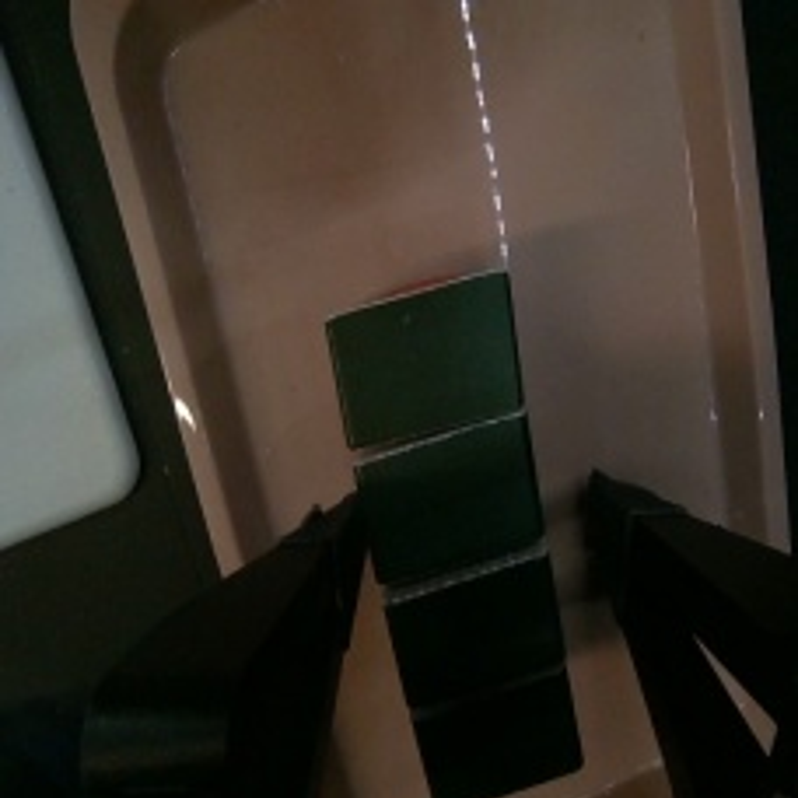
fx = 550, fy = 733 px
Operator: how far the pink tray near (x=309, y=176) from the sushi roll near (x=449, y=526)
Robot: 7.6 centimetres
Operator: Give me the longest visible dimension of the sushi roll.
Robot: 3.6 centimetres
